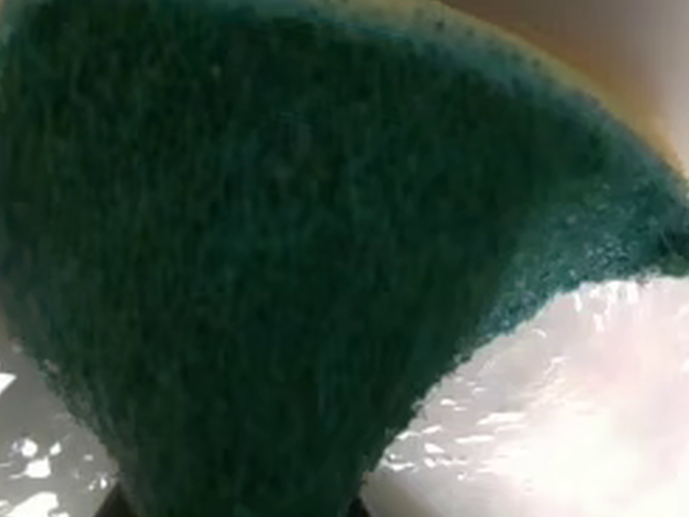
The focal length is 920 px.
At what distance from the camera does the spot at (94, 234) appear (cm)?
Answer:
From the viewpoint of this photo, the spot at (94, 234) is 6.9 centimetres away.
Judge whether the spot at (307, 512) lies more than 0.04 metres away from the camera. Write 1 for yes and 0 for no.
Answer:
1
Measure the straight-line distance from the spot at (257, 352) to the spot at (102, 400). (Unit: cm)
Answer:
The spot at (257, 352) and the spot at (102, 400) sit about 1.3 centimetres from each other.
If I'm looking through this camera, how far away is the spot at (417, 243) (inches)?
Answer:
The spot at (417, 243) has a depth from the camera of 2.9 inches.
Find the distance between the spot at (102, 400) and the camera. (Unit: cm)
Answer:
In this image, the depth of the spot at (102, 400) is roughly 7.1 centimetres.
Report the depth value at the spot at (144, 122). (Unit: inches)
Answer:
The camera is separated from the spot at (144, 122) by 2.7 inches.
